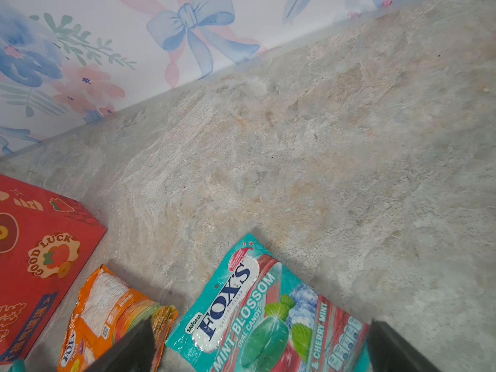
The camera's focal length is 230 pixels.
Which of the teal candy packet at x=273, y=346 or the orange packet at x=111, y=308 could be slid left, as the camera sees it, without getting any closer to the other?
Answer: the orange packet
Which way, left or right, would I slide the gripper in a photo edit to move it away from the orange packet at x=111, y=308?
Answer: right
